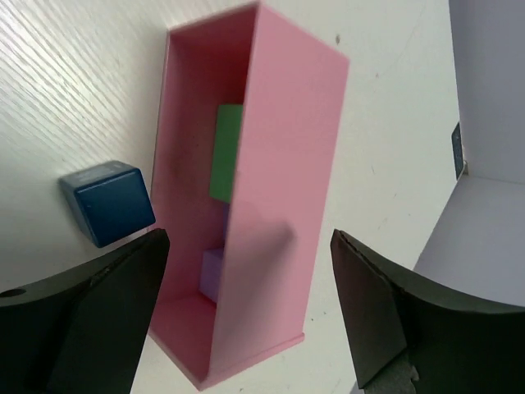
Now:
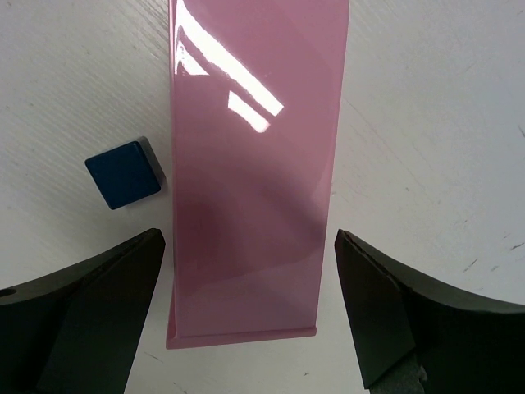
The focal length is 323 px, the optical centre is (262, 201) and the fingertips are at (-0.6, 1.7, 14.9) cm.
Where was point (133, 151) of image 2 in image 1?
[133, 181]
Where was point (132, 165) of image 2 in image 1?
[131, 197]
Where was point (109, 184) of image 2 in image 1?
[102, 218]
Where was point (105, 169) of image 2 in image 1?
[100, 201]
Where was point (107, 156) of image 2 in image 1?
[104, 186]
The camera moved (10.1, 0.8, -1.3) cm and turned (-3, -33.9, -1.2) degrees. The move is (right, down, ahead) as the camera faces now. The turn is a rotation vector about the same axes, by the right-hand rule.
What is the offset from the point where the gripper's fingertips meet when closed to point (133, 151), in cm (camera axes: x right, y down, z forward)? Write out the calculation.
Same point in image 1: (133, 181)
Lens distortion: small
Corrected for the turn = (133, 181) rotated by (3, 33.9, 1.2) degrees = (332, 164)
Parallax in x = 332 - 133 = 199 px
Pixels from centre = 332 - 262 = 70 px
Depth = (focal length · move right - pixels from centre · move ahead) / parallax = (323 · 10.1 - 70 · (-1.3)) / 199 = (3262.3 - (-91)) / 199 = 3353.3 / 199 = 16.9 cm
Right of the camera = (x - centre x) · depth / focal length = (133 - 262) · 16.9 / 323 = -6.7 cm
Down from the camera = (y - centre y) · depth / focal length = (151 - 201) · 16.9 / 323 = -2.6 cm
From the fingertips = (right, down, depth) - fingertips = (-6.7, -2.6, 16.9) - (-0.6, 1.7, 14.9) = (-6.1, -4.3, 2.0) cm
Between the fingers? no
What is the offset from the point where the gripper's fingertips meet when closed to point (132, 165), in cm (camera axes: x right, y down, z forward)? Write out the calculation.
Same point in image 1: (131, 197)
Lens distortion: small
Corrected for the turn = (131, 197) rotated by (3, 33.9, 1.2) degrees = (330, 180)
Parallax in x = 330 - 132 = 198 px
Pixels from centre = 330 - 262 = 68 px
Depth = (focal length · move right - pixels from centre · move ahead) / parallax = (323 · 10.1 - 68 · (-1.3)) / 198 = (3262.3 - (-88.4)) / 198 = 3350.7 / 198 = 16.9 cm
Right of the camera = (x - centre x) · depth / focal length = (132 - 262) · 16.9 / 323 = -6.8 cm
Down from the camera = (y - centre y) · depth / focal length = (165 - 201) · 16.9 / 323 = -1.9 cm
From the fingertips = (right, down, depth) - fingertips = (-6.8, -1.9, 16.9) - (-0.6, 1.7, 14.9) = (-6.2, -3.6, 2.0) cm
Between the fingers? no
